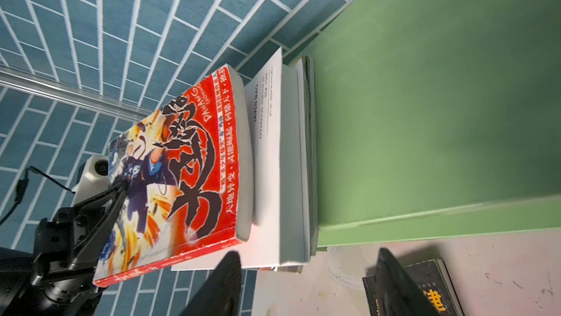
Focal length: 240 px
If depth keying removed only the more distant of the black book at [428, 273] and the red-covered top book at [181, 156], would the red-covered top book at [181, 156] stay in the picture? Yes
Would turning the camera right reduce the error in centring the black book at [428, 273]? Yes
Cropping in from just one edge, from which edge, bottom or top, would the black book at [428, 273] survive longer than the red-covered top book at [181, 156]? Top
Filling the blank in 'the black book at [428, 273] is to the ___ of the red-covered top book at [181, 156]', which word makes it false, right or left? Left
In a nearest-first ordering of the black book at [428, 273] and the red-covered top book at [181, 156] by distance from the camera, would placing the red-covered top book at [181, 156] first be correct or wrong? Correct
